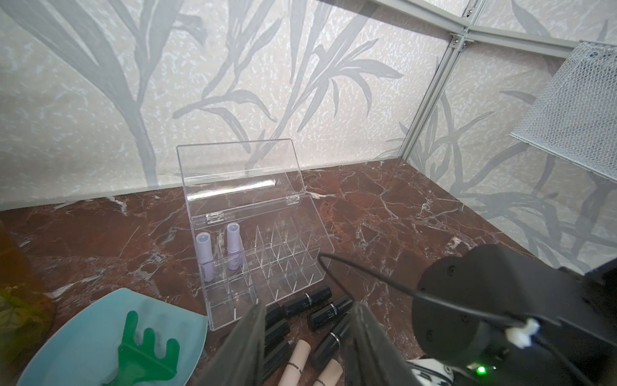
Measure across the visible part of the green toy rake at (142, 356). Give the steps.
Physical span ~ 6.7 cm
Edge pixels: (118, 348), (176, 367)
Span in the image = sqrt((176 - 118)**2 + (367 - 348)**2) = 61 px
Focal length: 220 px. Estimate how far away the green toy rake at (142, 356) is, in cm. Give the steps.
Depth = focal length * physical span / span in the image = 220 * 6.7 / 61 = 24.2 cm
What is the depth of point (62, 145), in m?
0.360
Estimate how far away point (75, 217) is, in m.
0.351
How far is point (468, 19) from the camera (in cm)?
60.1
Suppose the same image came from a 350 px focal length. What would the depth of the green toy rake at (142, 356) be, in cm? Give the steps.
Depth = focal length * physical span / span in the image = 350 * 6.7 / 61 = 38.4 cm
